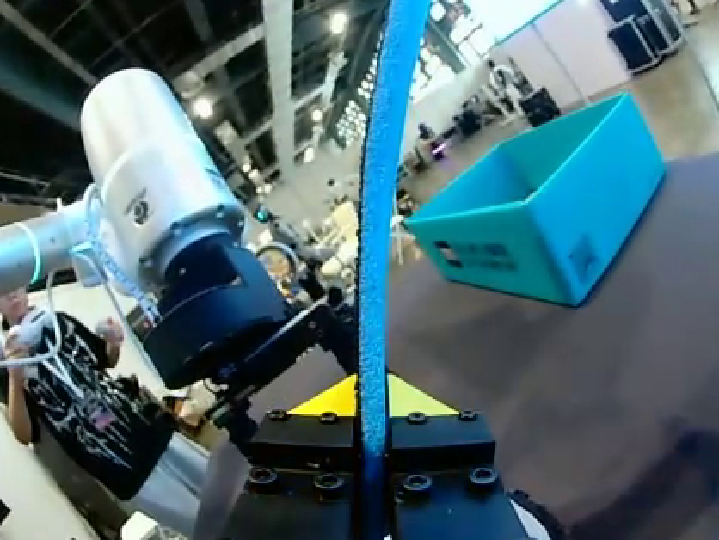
Is the spot at column 355, row 28 less than 10 meters out from the lens? Write 1 for yes and 0 for no.
1

Is the spot at column 539, row 202 less than 0.47 meters out from the lens? Write 1 for yes and 0 for no.
1

Is the spot at column 504, row 83 less than 8.7 meters out from the lens? Write 1 for yes and 0 for no.
1

Is the spot at column 635, row 40 less than 1.2 meters out from the lens? Write 1 for yes and 0 for no.
0

Is the spot at column 632, row 229 less than 0.22 meters out from the lens? Write 1 for yes and 0 for no.
0

Is the spot at column 413, row 439 less than 0.05 meters out from the lens? Write 1 for yes and 0 for no.
0

If I'm looking through this camera, how far away is the spot at column 171, row 344 in metres?
Roughly 0.159 meters.

